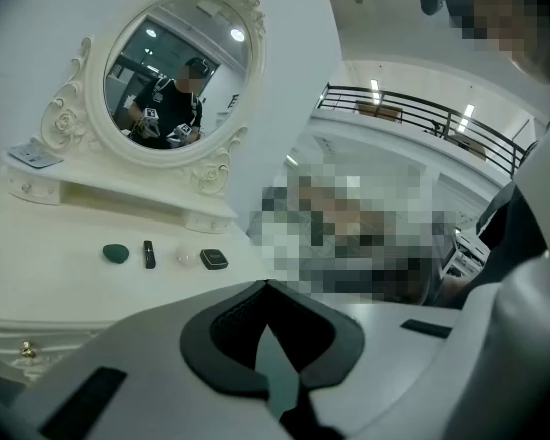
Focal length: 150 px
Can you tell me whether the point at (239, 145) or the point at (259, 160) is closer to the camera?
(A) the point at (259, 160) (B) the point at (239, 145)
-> B
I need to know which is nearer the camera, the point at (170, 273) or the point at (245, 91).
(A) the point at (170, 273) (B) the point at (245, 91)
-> A
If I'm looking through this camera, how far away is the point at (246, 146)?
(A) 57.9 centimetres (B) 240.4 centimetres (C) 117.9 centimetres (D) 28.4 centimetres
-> A
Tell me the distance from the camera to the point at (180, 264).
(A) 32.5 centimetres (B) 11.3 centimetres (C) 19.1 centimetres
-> A
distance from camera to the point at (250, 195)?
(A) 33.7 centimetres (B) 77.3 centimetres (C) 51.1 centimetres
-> B
